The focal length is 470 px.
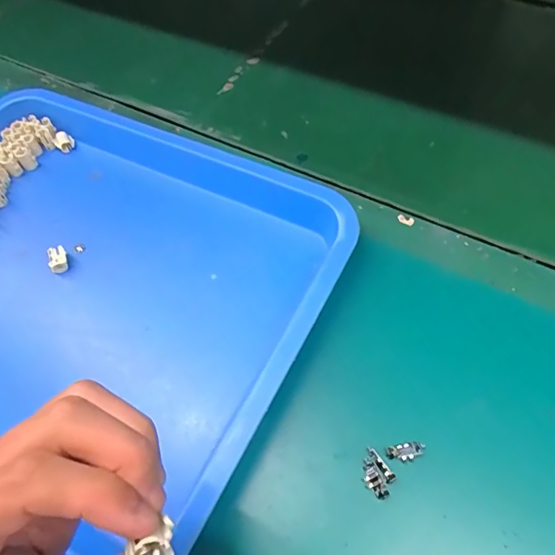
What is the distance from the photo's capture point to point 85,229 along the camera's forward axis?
1.461ft

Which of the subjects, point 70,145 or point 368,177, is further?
point 70,145

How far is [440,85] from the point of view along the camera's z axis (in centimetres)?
79.2

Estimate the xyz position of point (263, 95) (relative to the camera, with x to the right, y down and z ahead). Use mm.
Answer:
(-17, -214, 547)

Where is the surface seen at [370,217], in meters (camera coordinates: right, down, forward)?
(0.088, -0.057, 0.441)

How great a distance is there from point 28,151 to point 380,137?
0.37 meters

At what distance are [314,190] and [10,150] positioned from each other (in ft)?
1.11

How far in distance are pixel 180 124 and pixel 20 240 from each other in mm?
223

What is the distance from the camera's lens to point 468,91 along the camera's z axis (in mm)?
814

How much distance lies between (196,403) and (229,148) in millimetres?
269

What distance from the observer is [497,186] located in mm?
457

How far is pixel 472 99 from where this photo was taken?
2.719 feet

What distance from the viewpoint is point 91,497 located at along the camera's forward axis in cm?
15.0

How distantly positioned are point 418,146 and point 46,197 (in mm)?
386

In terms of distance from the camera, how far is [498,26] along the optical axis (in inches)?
29.14

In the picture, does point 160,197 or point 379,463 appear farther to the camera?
point 160,197

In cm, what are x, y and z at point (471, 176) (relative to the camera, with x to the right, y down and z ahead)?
(19.4, -10.1, 46.6)

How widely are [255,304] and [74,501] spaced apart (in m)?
0.28

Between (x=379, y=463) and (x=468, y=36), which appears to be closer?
(x=379, y=463)

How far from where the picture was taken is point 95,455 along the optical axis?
0.16m

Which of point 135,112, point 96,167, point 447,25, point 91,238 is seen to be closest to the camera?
point 91,238

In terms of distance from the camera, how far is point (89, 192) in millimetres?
465

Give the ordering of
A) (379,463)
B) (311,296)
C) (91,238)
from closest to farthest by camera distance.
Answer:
1. (379,463)
2. (311,296)
3. (91,238)
